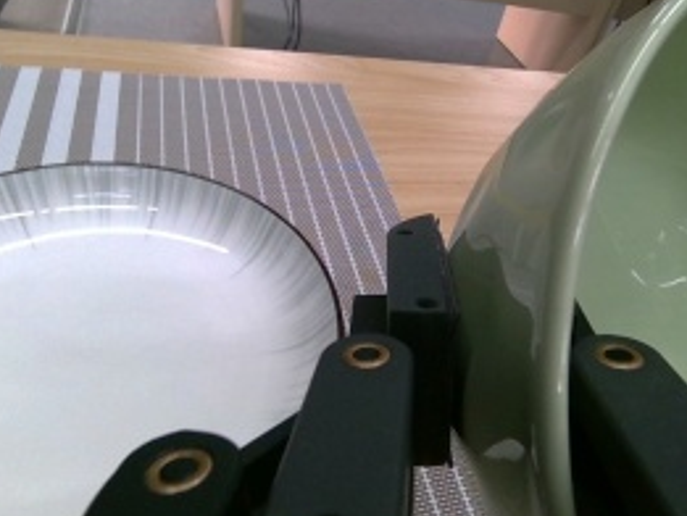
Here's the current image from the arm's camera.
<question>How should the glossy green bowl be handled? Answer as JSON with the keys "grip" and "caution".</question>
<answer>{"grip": "hold the rim firmly but gently", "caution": "avoid dropping it or knocking it against other dishes"}</answer>
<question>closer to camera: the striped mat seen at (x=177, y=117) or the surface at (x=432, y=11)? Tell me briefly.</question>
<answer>The striped mat seen at (x=177, y=117), it seems.</answer>
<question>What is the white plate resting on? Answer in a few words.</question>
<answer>A striped placemat</answer>
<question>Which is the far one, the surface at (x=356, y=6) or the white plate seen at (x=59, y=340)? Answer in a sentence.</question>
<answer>It's the surface at (x=356, y=6).</answer>
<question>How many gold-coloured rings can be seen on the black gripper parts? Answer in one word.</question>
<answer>Three</answer>
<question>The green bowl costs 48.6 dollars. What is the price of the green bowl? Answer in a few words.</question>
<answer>48.6 dollars</answer>
